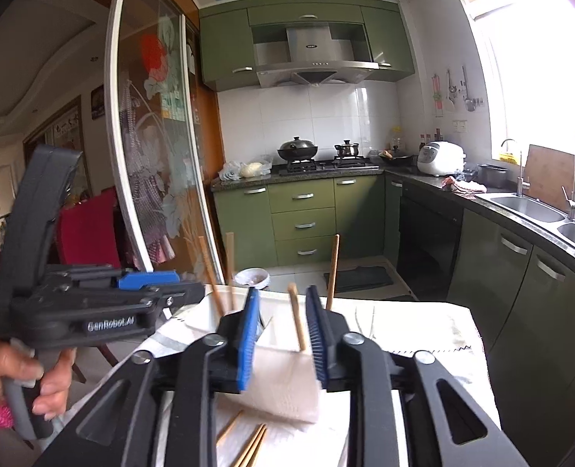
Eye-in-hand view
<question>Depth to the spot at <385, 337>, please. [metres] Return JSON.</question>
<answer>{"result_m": 0.342}</answer>
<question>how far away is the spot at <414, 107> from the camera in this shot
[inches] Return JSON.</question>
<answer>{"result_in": 65.6}</answer>
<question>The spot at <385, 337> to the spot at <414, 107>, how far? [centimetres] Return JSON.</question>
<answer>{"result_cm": 208.0}</answer>
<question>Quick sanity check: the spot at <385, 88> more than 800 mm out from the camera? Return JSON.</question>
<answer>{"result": true}</answer>
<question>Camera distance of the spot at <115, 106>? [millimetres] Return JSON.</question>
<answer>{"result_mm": 584}</answer>
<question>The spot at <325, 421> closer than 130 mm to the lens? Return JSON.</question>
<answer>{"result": false}</answer>
